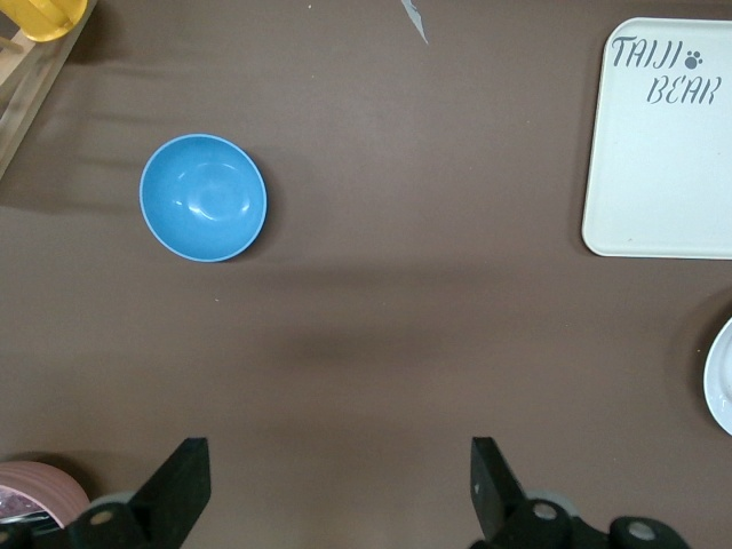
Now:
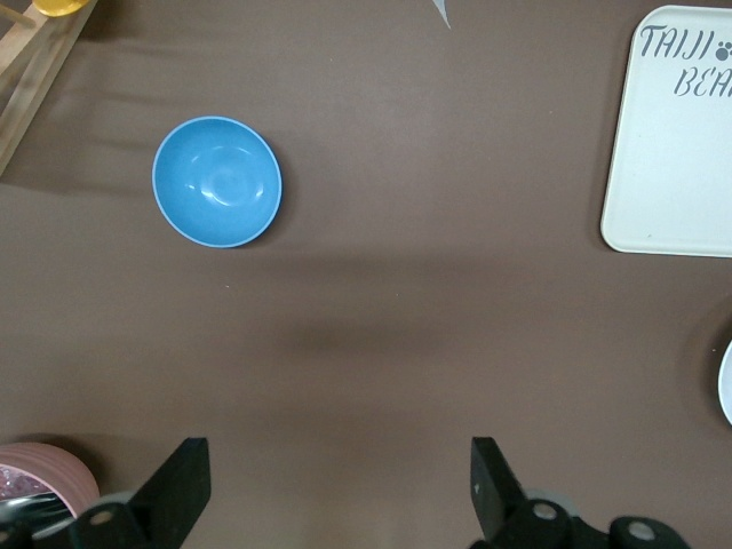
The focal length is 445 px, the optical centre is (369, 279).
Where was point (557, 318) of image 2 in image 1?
[543, 323]
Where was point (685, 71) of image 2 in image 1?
[657, 80]
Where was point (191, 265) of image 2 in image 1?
[180, 280]
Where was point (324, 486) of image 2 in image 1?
[317, 497]
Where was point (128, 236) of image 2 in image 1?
[118, 252]
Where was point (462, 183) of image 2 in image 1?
[445, 193]
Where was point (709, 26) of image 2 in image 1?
[677, 37]
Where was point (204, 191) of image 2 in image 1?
[191, 207]
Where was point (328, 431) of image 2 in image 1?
[320, 442]
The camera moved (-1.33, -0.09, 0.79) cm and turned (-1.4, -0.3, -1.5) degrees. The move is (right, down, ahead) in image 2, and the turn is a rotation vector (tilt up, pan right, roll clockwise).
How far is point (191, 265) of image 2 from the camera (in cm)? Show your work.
Match in image 1: (180, 280)
Lens distortion: small
Without the rotation = (180, 280) rotated by (1.4, 0.3, 1.5) degrees = (183, 264)
Parallax in x = 183 - 191 = -8 px, too small to triangulate
Depth ≈ 53.0 cm
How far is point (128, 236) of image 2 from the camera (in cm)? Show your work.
Match in image 1: (118, 252)
Lens distortion: small
Without the rotation = (118, 252) rotated by (1.4, 0.3, 1.5) degrees = (122, 235)
Parallax in x = 122 - 128 = -6 px, too small to triangulate
Depth ≈ 52.1 cm
